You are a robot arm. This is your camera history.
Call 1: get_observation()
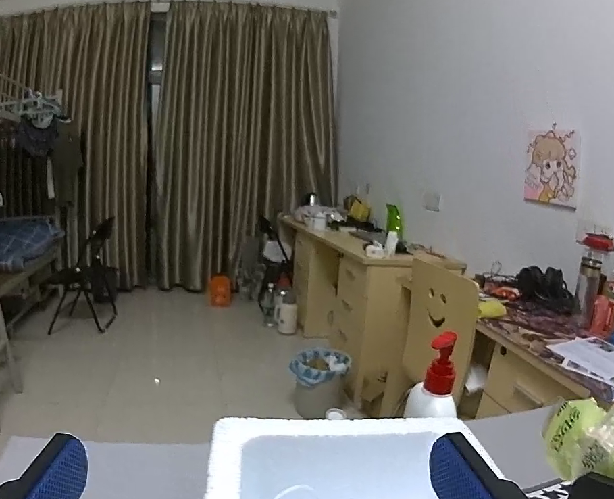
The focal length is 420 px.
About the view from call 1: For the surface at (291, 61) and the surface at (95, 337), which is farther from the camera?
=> The farther one is the surface at (291, 61).
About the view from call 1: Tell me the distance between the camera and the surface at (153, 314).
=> The surface at (153, 314) sits about 3.04 m away.
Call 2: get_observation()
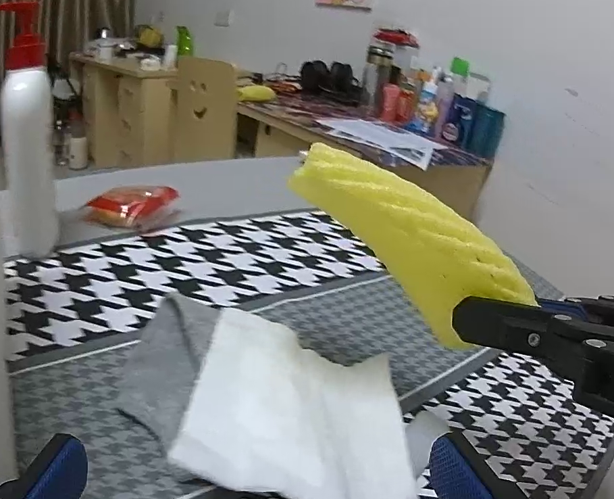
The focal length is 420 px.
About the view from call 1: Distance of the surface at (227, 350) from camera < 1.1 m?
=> no
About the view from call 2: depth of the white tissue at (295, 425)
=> Roughly 0.15 m from the viewpoint.
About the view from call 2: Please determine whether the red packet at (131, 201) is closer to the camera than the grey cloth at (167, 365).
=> no
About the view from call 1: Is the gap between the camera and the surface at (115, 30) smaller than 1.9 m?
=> no
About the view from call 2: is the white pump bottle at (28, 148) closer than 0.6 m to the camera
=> yes
